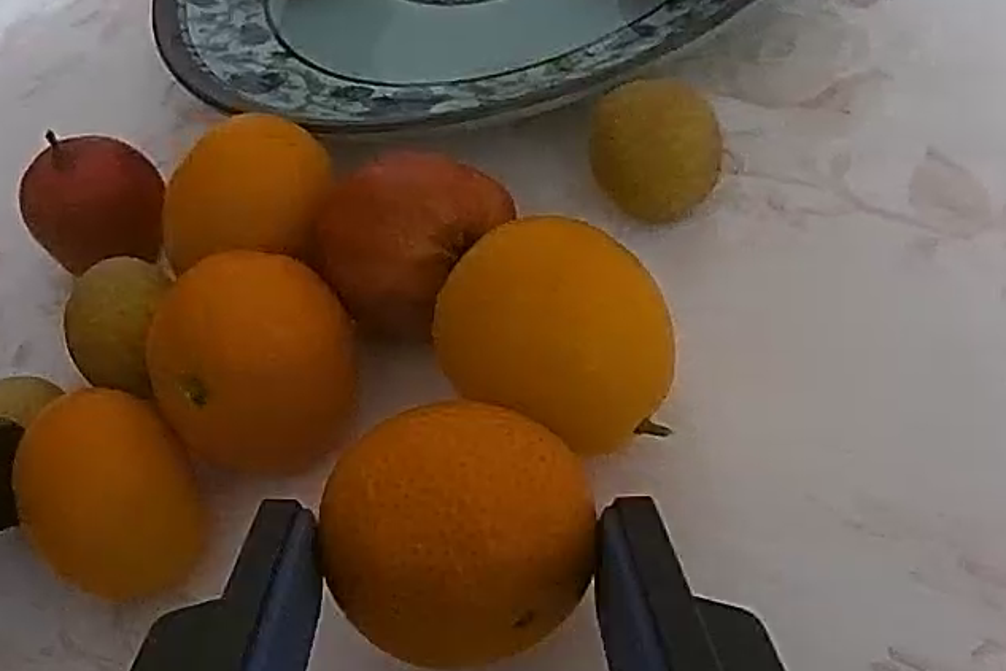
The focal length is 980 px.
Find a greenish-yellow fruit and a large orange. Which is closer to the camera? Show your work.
Greenish-yellow fruit: pixel (660, 150), depth ≈ 16.0 cm
Large orange: pixel (456, 523), depth ≈ 10.9 cm
Comparison: 10.9 < 16.0
Closer to the camera: large orange
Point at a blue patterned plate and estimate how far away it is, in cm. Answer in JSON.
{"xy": [482, 7], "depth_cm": 21.5}
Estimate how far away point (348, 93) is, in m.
0.21
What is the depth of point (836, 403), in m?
0.14
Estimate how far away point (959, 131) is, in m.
0.16
